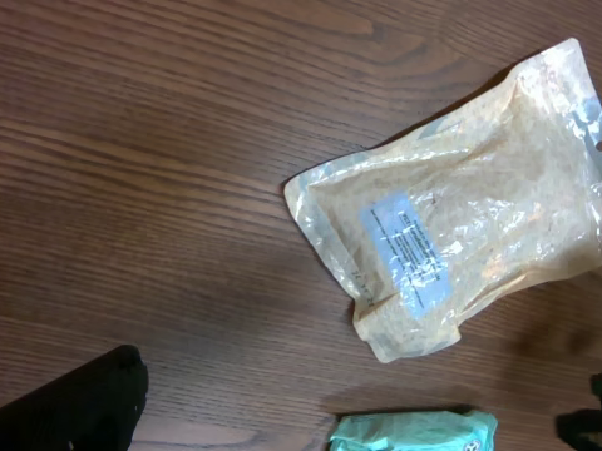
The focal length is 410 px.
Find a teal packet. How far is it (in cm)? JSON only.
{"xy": [415, 431], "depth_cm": 27.3}
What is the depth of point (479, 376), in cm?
30.4
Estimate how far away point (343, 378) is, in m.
0.28
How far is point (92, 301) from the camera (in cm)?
24.4
